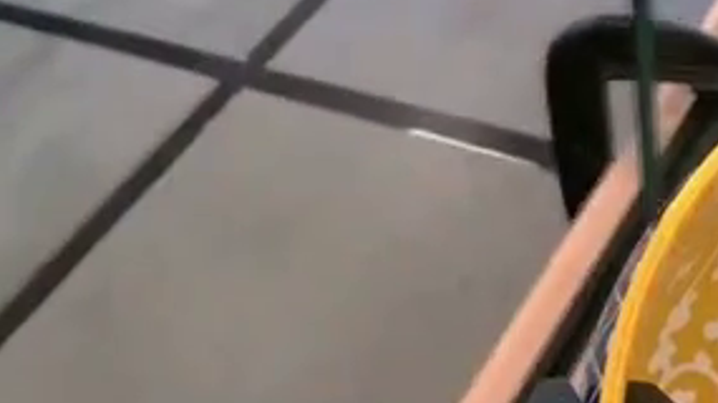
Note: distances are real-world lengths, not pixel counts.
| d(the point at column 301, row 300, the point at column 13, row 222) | 80 cm. |
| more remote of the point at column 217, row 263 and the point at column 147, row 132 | The point at column 147, row 132. |
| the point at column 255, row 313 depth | 155 cm. |
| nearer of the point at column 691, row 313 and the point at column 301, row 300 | The point at column 691, row 313. |
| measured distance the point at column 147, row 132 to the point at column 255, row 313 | 71 cm. |
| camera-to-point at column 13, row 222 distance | 199 cm. |
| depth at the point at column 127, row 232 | 184 cm. |
